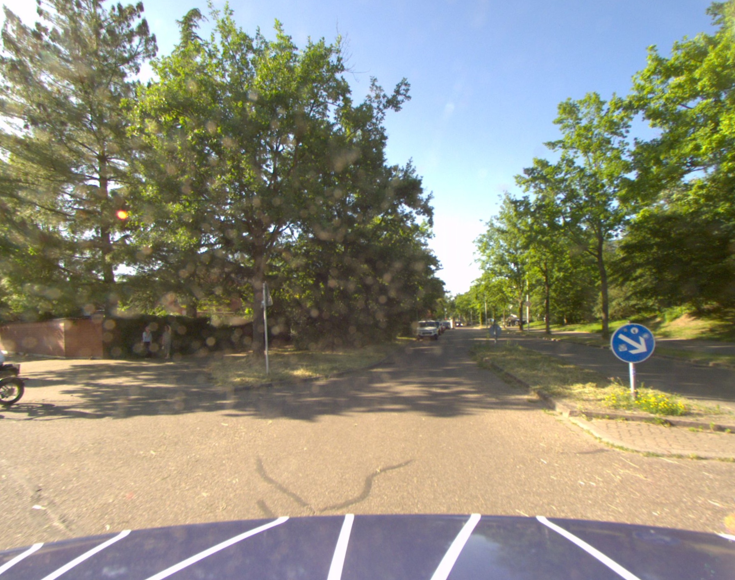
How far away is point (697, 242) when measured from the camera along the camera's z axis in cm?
2241

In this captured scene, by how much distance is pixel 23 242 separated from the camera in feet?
42.6

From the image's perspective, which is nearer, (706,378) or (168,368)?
(706,378)

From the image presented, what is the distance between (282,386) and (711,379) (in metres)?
10.9

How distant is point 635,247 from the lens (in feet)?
77.0

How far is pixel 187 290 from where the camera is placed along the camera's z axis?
16213mm

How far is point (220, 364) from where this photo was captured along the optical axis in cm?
1415

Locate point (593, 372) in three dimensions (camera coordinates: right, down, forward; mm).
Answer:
(5742, 2148, 9709)

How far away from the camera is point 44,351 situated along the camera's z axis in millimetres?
18639

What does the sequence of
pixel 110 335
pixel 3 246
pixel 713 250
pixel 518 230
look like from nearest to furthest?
pixel 3 246 → pixel 110 335 → pixel 713 250 → pixel 518 230

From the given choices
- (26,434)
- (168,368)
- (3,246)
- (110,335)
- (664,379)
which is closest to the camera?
(26,434)

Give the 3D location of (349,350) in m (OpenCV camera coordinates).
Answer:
(-1.04, 3.20, 19.27)

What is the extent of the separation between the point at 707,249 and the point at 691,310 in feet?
29.7

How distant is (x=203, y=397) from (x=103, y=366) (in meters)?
9.24

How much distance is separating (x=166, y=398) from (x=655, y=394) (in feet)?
34.4

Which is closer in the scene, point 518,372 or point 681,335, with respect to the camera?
point 518,372

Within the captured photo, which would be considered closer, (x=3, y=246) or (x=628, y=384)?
(x=628, y=384)

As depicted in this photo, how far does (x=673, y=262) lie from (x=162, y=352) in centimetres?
2811

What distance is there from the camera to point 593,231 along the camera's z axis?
2317 cm

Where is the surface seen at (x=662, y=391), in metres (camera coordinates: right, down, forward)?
(6.13, 2.15, 7.96)

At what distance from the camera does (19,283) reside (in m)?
12.6

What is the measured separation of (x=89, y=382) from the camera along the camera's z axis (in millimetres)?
11089

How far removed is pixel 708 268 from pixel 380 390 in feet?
65.4
